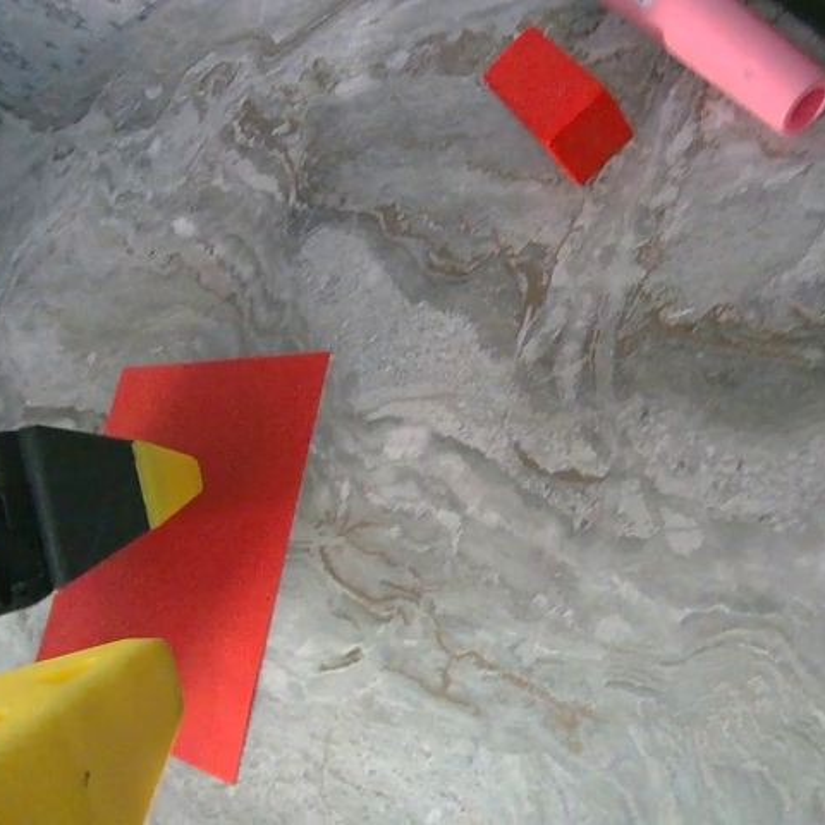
| fingertips → the red paper at x=196, y=583 | 11.5 inches |
| left-right and up-down from the tool axis to the red block at x=547, y=90 | Right 0.7 inches, then up 2.9 inches |
| the red block at x=547, y=90 ahead of fingertips along the approach axis | 8.6 inches |
